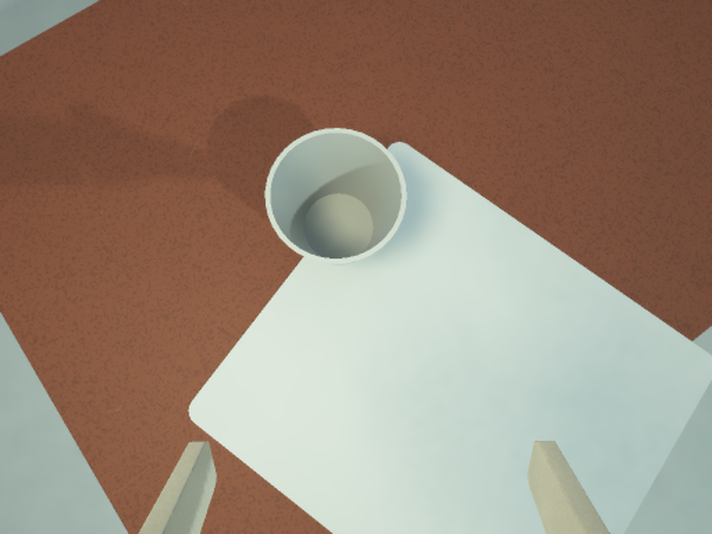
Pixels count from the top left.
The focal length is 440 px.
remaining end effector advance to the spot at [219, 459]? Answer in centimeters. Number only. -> 13.3
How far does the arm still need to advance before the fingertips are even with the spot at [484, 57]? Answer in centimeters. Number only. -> 32.3
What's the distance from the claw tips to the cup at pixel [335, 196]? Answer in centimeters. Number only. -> 24.4
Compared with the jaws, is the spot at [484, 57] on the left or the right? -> right
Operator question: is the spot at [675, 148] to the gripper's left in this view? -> no
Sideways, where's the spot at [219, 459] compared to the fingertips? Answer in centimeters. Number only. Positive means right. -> -10.4
